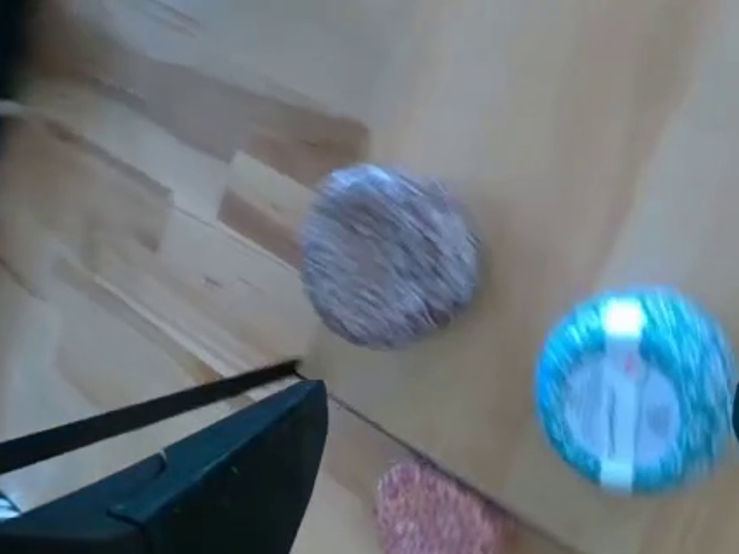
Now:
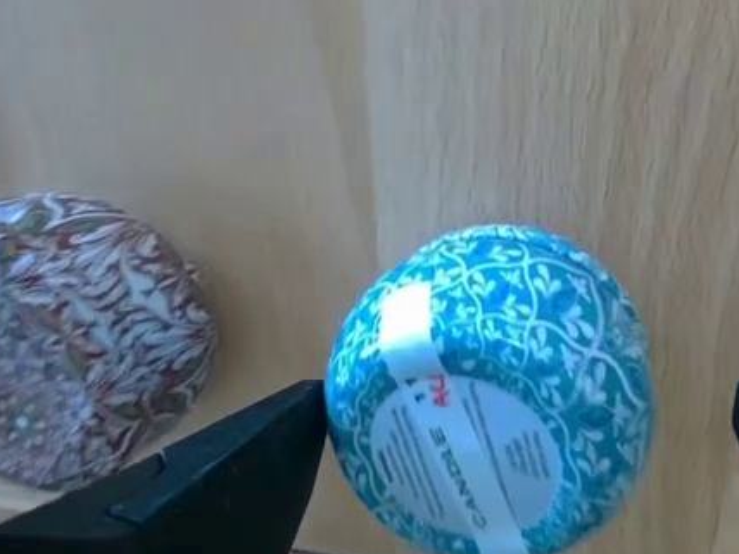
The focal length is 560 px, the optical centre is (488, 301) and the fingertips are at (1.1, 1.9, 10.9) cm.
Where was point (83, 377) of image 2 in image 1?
[426, 285]
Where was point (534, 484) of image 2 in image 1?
[655, 439]
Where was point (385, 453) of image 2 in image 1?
[577, 390]
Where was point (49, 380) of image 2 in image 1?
[405, 280]
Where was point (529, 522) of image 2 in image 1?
[641, 462]
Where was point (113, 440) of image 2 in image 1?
[417, 326]
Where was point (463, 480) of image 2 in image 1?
[614, 422]
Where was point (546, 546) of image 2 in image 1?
[644, 484]
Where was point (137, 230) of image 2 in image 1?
[469, 217]
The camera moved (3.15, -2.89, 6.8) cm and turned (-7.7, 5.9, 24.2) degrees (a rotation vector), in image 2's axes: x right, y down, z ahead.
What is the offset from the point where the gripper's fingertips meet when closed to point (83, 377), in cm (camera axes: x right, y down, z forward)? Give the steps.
Same point in image 1: (426, 285)
Lens distortion: small
Corrected for the turn = (426, 285) rotated by (7.7, -5.9, -24.2) degrees = (350, 250)
Parallax in x = 350 - 83 = 267 px
Pixels from centre = 350 - 488 = -138 px
Depth = (focal length * move right - pixels from centre * move ahead) / parallax = (560 * 3.15 - (-138) * 6.8) / 267 = (1764 - (-938.4)) / 267 = 2702.4 / 267 = 10.1 cm
Right of the camera = (x - centre x) * depth / focal length = (83 - 488) * 10.1 / 560 = -7.3 cm
Down from the camera = (y - centre y) * depth / focal length = (377 - 301) * 10.1 / 560 = 1.4 cm
From the fingertips = (right, down, depth) - fingertips = (-7.3, 1.4, 10.1) - (1.1, 1.9, 10.9) = (-8.4, -0.5, -0.8) cm
Between the fingers? no
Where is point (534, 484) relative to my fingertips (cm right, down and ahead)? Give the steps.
Same point in image 1: (655, 439)
Lens distortion: small
Corrected for the turn = (655, 439) rotated by (7.7, -5.9, -24.2) degrees = (618, 296)
Parallax in y = 296 - 484 = -188 px
Pixels from centre = 296 - 301 = -5 px
Depth = (focal length * move down - pixels from centre * move ahead) / parallax = (560 * (-2.89) - (-5) * 6.8) / (-188) = (-1618.4 - (-34)) / (-188) = -1584.4 / (-188) = 8.4 cm
Right of the camera = (x - centre x) * depth / focal length = (534 - 488) * 8.4 / 560 = 0.7 cm
Down from the camera = (y - centre y) * depth / focal length = (484 - 301) * 8.4 / 560 = 2.7 cm
From the fingertips = (right, down, depth) - fingertips = (0.7, 2.7, 8.4) - (1.1, 1.9, 10.9) = (-0.4, 0.8, -2.5) cm
Between the fingers? maybe
